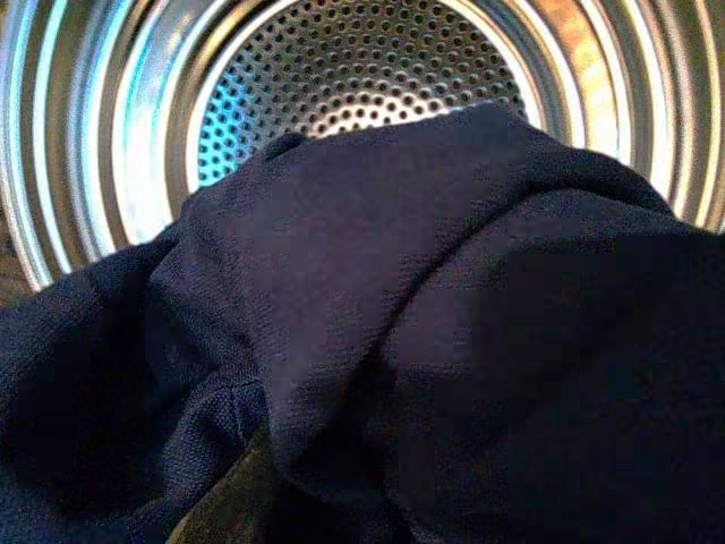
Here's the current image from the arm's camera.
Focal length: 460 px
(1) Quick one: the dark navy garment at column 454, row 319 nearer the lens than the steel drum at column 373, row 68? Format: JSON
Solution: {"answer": true}
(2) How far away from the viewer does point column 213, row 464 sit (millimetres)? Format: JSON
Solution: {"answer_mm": 85}
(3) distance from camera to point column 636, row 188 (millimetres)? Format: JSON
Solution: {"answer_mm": 73}
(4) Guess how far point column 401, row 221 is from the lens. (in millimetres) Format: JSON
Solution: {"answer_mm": 61}
